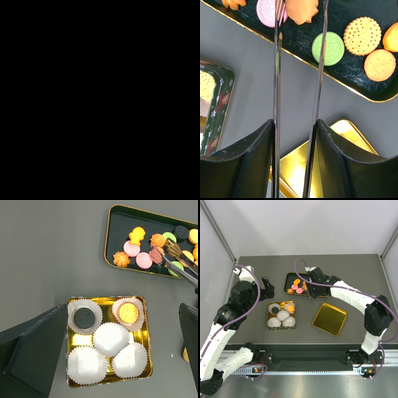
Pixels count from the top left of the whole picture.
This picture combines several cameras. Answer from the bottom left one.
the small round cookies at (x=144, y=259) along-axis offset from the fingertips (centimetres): 28.9
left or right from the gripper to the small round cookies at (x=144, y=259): right
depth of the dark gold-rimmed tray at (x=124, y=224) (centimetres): 52.8
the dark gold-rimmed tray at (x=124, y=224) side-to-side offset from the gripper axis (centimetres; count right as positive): +0.3
